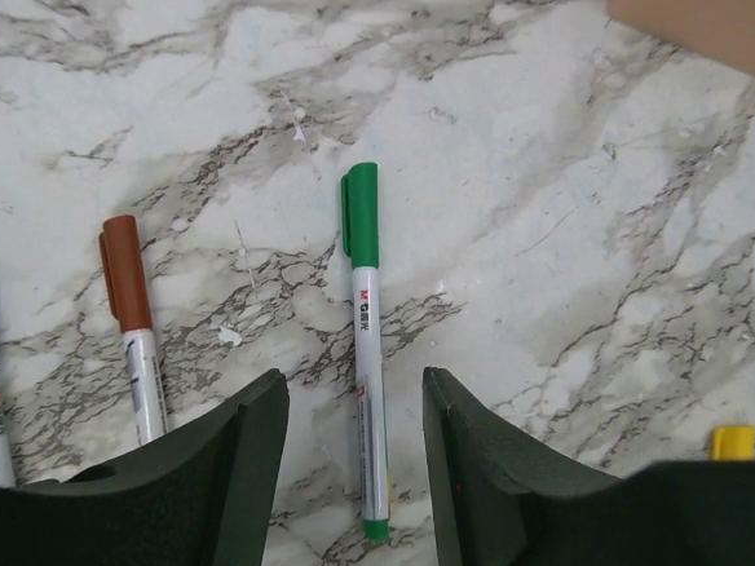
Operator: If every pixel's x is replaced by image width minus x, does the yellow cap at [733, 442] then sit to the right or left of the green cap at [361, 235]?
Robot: left
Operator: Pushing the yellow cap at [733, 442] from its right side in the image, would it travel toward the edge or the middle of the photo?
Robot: the middle
